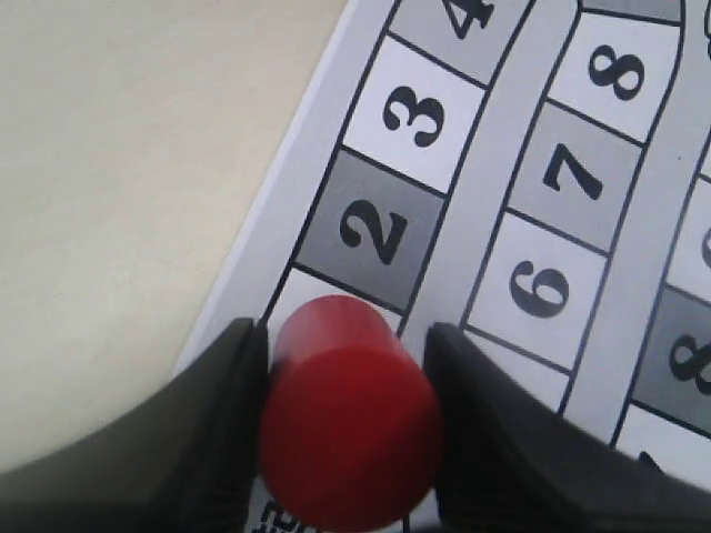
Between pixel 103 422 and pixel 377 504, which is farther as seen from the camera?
pixel 103 422

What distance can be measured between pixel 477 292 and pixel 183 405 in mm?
139

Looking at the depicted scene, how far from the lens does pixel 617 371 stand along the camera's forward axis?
0.203 m

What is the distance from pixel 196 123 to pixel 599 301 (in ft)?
0.527

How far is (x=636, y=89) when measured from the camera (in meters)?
0.215

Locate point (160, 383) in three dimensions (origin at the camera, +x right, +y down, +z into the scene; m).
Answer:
(-0.064, 0.047, 0.183)

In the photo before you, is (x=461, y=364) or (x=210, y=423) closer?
(x=210, y=423)

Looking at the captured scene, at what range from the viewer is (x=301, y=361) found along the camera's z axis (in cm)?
9.9

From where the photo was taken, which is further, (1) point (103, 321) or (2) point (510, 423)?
(1) point (103, 321)

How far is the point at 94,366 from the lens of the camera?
0.181 m

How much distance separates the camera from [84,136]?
0.617 ft

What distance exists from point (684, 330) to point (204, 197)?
0.184m

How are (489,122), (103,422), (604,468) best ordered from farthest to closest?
1. (489,122)
2. (103,422)
3. (604,468)

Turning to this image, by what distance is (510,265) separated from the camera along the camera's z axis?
20.2cm

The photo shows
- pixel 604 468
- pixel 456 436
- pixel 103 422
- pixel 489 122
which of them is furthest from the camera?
pixel 489 122

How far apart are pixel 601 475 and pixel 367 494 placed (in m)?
0.047

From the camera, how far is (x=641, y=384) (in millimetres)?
204

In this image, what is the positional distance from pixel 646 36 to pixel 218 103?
168 millimetres

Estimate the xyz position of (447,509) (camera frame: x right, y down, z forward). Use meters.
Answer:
(0.017, 0.048, 0.098)

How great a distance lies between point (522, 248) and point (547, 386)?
51 mm

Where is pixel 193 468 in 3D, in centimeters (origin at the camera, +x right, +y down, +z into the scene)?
(-1.8, 2.6, 6.4)

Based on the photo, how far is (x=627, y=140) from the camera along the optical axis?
0.213m

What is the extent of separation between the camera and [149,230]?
187 millimetres
